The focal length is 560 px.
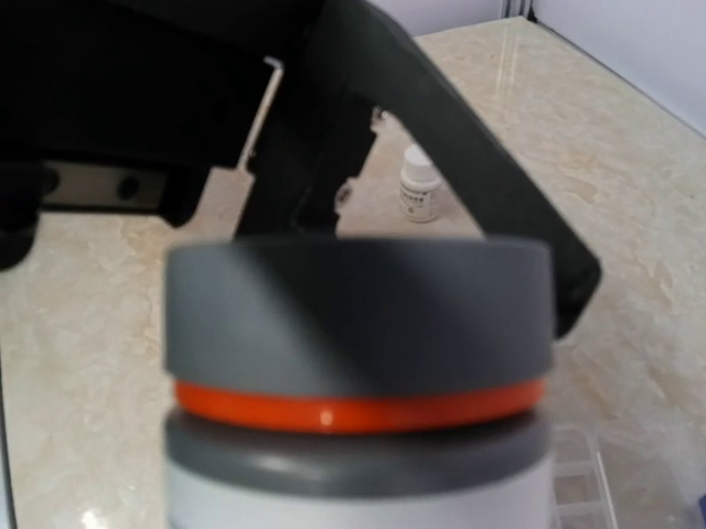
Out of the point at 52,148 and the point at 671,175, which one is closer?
the point at 52,148

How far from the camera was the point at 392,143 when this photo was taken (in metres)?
0.543

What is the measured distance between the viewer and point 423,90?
9.8 centimetres

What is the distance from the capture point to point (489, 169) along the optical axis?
0.092m

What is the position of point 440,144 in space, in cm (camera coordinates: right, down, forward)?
(1.6, -2.1, 9.6)

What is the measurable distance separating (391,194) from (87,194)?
1.304ft

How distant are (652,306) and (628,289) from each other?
0.023 metres

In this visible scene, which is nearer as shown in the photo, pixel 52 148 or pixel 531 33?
pixel 52 148

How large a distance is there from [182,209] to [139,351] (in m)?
0.292

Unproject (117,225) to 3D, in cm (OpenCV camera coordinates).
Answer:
(-20.5, -3.5, 48.1)

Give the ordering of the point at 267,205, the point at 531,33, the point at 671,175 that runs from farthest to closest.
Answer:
1. the point at 531,33
2. the point at 671,175
3. the point at 267,205

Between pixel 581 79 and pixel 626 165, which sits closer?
pixel 626 165

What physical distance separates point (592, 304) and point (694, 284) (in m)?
0.097

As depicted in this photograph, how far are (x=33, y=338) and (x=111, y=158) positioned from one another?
35.9 centimetres

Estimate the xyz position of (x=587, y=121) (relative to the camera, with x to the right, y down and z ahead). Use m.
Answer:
(0.256, -0.153, 0.565)

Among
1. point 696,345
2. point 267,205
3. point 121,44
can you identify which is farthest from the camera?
point 696,345

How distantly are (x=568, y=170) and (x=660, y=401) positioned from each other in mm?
245

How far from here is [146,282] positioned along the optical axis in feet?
1.424

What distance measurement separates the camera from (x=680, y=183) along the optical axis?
19.53 inches

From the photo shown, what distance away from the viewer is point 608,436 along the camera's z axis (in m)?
0.333

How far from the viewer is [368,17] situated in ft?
0.338

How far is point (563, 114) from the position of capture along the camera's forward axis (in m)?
0.575

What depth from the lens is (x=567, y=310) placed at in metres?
0.087
